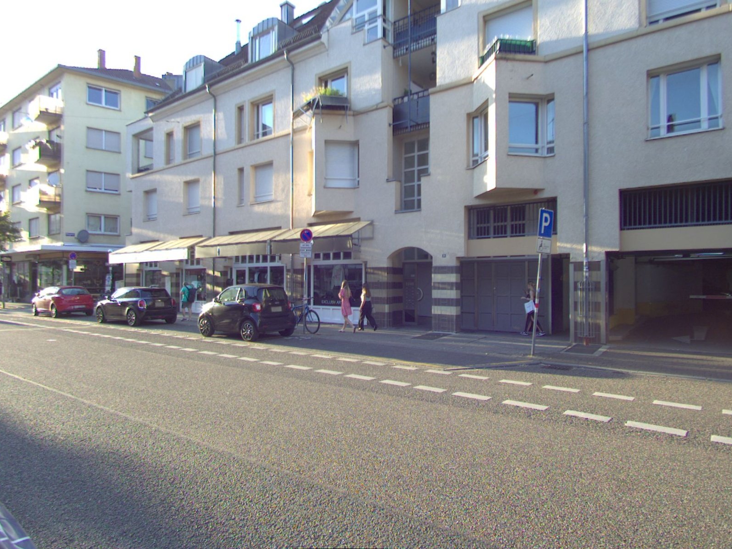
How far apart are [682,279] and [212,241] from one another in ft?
70.7

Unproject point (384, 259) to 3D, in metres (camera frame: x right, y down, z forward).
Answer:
(0.60, -0.49, 15.46)

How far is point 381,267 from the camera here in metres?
15.5

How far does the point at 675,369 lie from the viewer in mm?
8653

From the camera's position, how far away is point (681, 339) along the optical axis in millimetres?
12637

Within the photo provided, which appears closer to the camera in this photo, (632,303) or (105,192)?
(632,303)

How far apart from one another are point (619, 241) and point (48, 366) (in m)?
12.6

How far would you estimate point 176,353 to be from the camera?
9.94 m

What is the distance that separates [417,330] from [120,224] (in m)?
27.9

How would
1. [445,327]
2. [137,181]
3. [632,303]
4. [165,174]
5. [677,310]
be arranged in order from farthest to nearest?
[137,181], [165,174], [677,310], [632,303], [445,327]

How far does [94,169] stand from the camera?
32.5m

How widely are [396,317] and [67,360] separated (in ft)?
33.8

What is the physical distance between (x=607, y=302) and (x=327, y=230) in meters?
8.97

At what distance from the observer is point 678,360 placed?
948 cm

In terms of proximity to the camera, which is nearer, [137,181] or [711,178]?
[711,178]

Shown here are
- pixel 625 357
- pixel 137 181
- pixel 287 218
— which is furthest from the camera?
pixel 137 181

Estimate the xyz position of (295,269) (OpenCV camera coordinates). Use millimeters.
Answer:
(-2772, -195, 17872)

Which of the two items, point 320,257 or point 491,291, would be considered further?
point 320,257

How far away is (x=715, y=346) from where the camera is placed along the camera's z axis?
11.4 m

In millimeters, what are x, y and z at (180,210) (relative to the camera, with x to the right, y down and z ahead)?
(-9352, -3132, 22587)

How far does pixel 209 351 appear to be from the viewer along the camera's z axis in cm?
1053

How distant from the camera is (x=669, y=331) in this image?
48.5 ft

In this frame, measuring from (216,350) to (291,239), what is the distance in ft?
20.3
